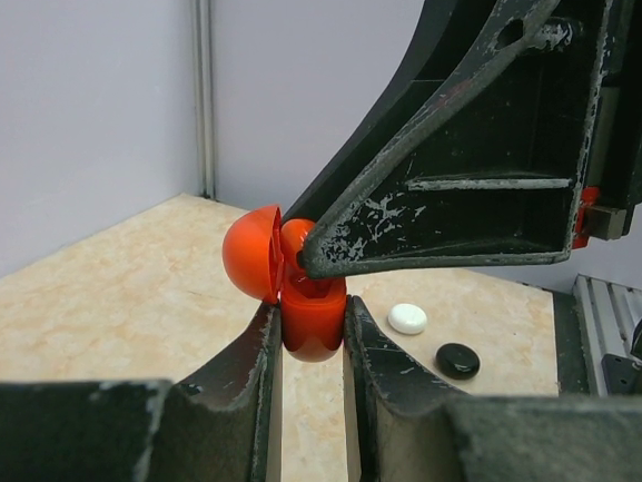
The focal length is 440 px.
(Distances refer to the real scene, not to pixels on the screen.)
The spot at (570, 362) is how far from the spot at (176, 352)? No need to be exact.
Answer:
around 484 mm
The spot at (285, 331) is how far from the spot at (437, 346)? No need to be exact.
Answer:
around 441 mm
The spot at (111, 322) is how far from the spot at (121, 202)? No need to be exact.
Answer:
around 298 mm
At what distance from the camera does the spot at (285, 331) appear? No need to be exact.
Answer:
around 131 mm
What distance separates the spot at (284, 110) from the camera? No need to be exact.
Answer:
around 813 mm
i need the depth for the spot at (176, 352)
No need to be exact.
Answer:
around 484 mm
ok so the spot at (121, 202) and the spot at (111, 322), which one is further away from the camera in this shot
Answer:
the spot at (121, 202)
